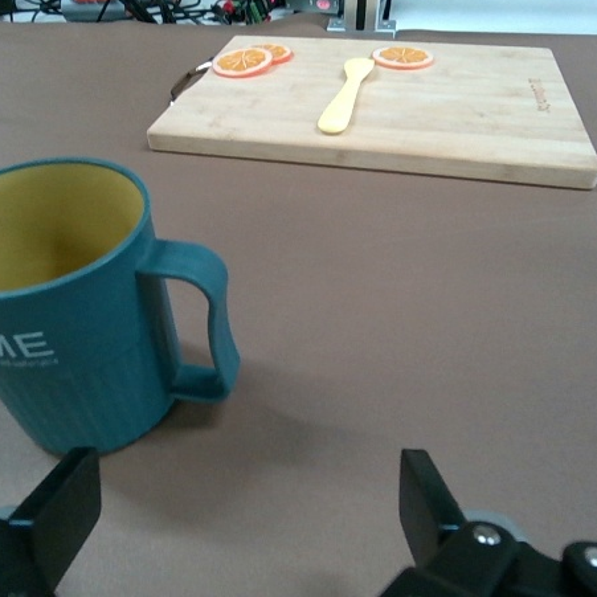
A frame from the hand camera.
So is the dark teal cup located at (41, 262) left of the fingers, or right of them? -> left
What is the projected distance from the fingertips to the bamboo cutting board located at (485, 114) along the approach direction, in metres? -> 0.255 metres
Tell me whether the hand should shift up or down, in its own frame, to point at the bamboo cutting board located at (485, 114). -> up
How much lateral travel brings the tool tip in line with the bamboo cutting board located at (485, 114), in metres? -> right by 0.170 metres
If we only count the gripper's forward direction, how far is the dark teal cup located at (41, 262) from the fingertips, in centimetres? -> 7.1 centimetres
